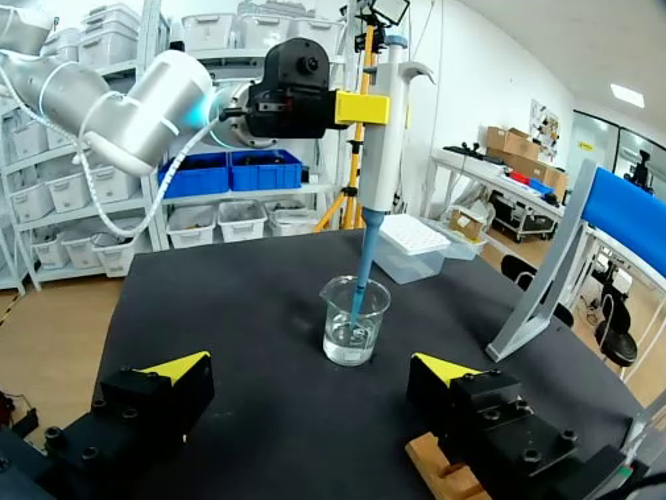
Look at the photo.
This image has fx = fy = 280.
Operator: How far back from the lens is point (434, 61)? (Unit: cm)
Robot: 214.1 cm.
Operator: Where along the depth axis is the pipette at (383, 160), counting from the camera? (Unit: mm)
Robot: The depth is 205 mm.
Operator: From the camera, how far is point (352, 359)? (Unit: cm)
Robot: About 28.5 cm.
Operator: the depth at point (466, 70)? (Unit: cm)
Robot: It's roughly 230.6 cm from the lens.
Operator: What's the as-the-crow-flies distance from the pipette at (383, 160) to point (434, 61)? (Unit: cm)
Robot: I get 280.9 cm.
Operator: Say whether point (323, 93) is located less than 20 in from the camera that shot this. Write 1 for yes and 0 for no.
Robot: 1
